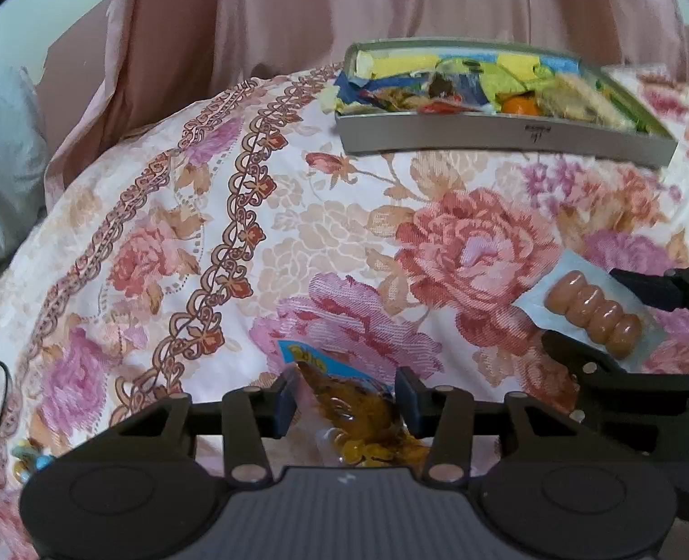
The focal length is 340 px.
how far away is point column 318, row 244 from the camera in this shot 24.7 centimetres
how far away is point column 551, row 343 from the camera in this shot 15.1 centimetres
how far away is point column 337, row 21 from the camera in this shot 51.1 centimetres
